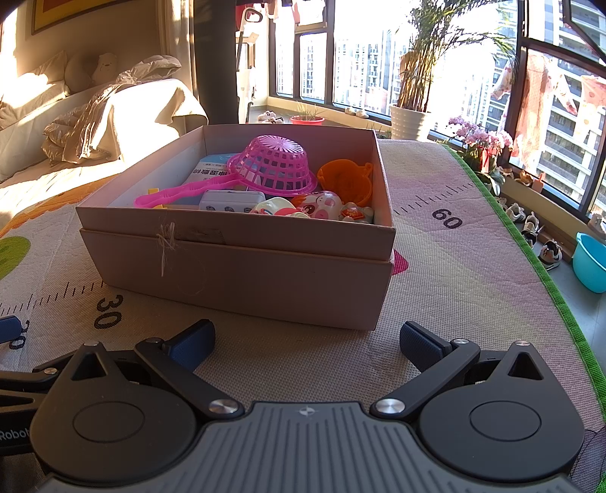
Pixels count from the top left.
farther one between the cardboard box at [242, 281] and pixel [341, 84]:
Pixel [341, 84]
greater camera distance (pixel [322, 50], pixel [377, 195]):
Pixel [322, 50]
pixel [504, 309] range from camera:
0.5 ft
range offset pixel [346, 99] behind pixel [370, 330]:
8.5 ft
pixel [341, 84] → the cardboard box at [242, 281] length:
10.5 ft
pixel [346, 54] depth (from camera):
7.9 ft
